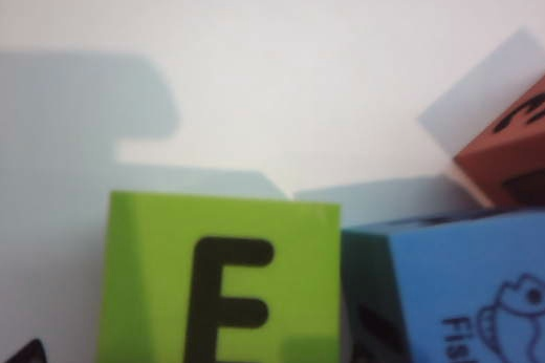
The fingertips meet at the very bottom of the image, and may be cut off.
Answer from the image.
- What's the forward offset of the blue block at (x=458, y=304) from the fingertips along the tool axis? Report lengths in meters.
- The blue block at (x=458, y=304) is 0.009 meters ahead.
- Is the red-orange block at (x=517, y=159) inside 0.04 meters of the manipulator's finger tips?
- nope
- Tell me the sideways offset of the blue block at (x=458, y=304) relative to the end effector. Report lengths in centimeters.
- Roughly 5.4 centimeters right.
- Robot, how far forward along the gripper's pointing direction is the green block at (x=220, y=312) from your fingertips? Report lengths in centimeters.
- Approximately 0.6 centimeters.
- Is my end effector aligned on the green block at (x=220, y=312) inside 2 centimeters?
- yep
